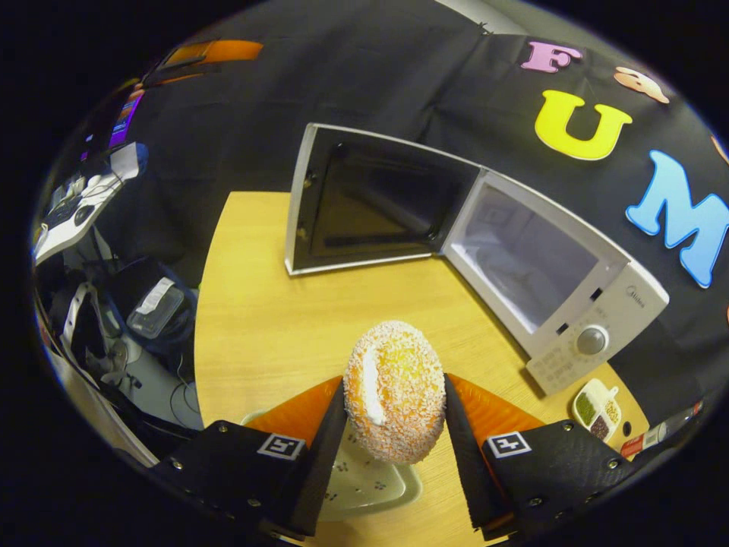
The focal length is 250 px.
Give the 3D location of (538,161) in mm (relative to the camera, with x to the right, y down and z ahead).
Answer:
(534, -413, 545)

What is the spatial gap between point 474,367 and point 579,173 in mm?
678

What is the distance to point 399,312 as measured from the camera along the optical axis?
35.5cm

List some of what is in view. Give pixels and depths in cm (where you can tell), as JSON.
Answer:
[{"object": "crumb-coated oval bun", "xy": [396, 391], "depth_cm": 10.9}, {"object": "pale plate", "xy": [369, 486]}]

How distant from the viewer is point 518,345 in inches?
13.72

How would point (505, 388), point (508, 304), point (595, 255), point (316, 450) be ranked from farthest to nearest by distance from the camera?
point (508, 304) > point (505, 388) > point (595, 255) > point (316, 450)

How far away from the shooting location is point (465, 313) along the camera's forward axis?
390 mm

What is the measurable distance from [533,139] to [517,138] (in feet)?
0.21

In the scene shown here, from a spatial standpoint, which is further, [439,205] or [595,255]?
[439,205]

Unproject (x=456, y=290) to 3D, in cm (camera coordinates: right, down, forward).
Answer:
(17.5, 3.7, 43.8)

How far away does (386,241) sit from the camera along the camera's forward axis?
0.41 meters

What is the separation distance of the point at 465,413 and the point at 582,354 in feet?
0.86

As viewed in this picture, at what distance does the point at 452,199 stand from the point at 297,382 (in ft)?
1.33

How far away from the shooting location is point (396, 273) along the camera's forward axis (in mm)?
432

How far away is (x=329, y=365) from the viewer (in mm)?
256

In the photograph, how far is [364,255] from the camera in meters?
0.40

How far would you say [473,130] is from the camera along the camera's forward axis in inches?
28.18

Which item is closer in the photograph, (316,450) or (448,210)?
(316,450)
